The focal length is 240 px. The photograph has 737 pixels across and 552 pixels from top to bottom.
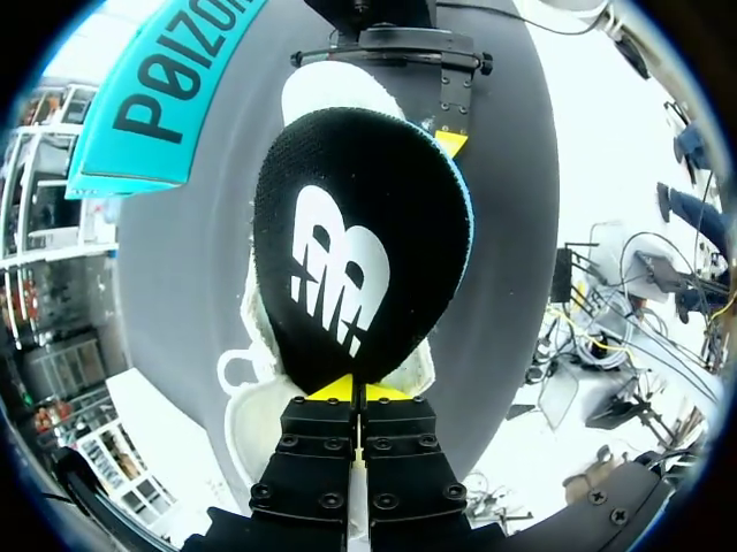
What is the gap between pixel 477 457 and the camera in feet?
0.628

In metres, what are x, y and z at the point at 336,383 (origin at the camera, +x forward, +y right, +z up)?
(0.105, -0.013, -0.047)

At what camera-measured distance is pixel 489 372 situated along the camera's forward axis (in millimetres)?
178

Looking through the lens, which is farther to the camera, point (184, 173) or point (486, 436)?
point (184, 173)

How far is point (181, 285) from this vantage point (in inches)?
9.98

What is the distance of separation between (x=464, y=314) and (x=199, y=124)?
0.374 metres

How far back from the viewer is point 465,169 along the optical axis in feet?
0.527

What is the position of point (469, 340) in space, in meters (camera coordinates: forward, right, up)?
(0.179, 0.083, -0.047)

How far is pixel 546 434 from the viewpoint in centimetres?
85.0

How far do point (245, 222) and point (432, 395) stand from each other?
0.237 metres

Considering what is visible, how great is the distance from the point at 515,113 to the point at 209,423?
564mm

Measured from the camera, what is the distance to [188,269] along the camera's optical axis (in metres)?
0.245

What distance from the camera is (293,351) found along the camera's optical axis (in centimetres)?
12.6

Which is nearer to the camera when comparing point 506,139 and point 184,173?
point 506,139

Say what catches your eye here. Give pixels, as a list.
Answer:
- shoe (267, 426)
- black insole (356, 240)

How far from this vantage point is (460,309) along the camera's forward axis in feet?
0.583

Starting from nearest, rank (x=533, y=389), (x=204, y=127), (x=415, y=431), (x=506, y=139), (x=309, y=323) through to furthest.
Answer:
(x=415, y=431)
(x=309, y=323)
(x=506, y=139)
(x=204, y=127)
(x=533, y=389)

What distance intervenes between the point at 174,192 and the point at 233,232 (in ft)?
0.485
